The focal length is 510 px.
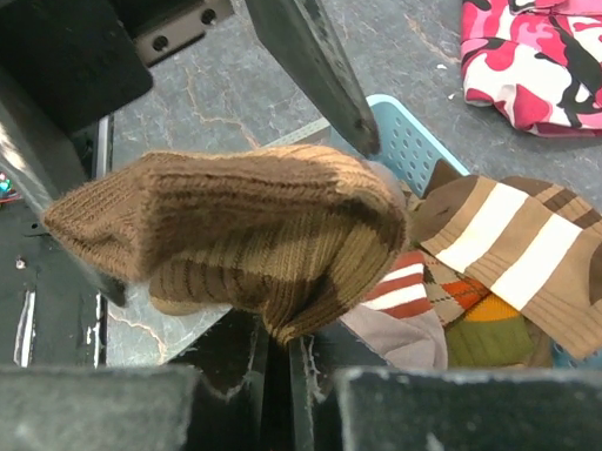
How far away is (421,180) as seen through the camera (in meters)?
0.462

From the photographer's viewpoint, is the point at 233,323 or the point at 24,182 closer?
the point at 233,323

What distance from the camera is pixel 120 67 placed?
169 millimetres

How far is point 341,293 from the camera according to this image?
3.34 inches

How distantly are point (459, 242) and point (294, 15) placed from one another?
27.7 cm

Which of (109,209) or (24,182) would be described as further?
(24,182)

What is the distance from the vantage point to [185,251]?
0.254 feet

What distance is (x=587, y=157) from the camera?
515mm

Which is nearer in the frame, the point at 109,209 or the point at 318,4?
the point at 109,209

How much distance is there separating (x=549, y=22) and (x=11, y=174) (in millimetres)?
605

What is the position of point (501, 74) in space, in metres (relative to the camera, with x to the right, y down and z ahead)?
(0.208, -0.157, 0.531)

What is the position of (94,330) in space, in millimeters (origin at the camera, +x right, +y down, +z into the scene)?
(-183, 93, 444)

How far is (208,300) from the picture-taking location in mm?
86

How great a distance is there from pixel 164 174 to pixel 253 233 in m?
0.017

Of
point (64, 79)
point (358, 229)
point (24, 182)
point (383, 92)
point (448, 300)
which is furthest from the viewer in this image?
point (383, 92)

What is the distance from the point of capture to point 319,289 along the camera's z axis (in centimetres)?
8.5

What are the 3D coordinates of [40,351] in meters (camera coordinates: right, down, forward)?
(-0.227, 0.110, 0.435)

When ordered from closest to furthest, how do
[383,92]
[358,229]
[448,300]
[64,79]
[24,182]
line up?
[358,229] → [24,182] → [64,79] → [448,300] → [383,92]

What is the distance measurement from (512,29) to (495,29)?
0.68 inches

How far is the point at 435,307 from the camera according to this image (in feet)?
1.179

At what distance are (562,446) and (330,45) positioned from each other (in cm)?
11.9

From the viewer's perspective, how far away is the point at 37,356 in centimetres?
43.4
